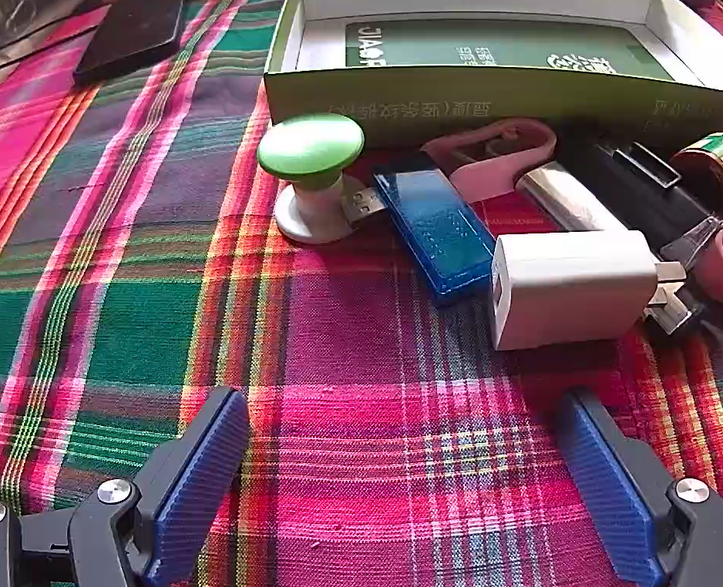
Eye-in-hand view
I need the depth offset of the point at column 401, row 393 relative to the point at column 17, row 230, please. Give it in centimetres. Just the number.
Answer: -5.2
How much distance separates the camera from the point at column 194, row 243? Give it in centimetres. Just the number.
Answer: 16.1
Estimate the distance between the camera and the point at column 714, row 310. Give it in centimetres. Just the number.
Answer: 12.8
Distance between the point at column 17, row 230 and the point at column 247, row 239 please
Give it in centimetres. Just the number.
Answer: 12.3
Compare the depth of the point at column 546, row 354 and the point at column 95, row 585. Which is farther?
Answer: point at column 546, row 354
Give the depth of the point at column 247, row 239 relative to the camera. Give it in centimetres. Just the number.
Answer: 15.9
